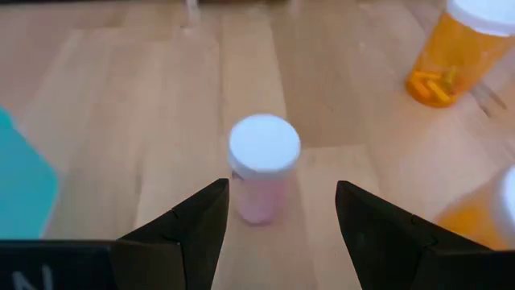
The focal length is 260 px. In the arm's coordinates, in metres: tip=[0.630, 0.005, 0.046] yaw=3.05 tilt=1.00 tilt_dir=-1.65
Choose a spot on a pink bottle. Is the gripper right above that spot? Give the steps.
Pink bottle: at (262, 167)
Where the gripper would land: (284, 193)
Gap right in the image ≈ -0.009 m
Gap up in the image ≈ 0.001 m
Image right, in the arm's axes = (cos(yaw), sin(yaw)) = (cos(3.05), sin(3.05)) = (-0.996, 0.091)
Image up, in the arm's axes = (-sin(yaw), cos(yaw)) = (-0.091, -0.996)
Move = gap right × image right + gap up × image up = -0.009 × (-0.996, 0.091) + 0.001 × (-0.091, -0.996) = (0.009, -0.002) m
Goal = tip + move = (0.630, 0.005) + (0.009, -0.002) = (0.639, 0.003) m
Length of the move = √(0.009² + (-0.002)²) = 0.009 m
Lined up (within 0.02 m)? 0.009 < 0.02, so yes
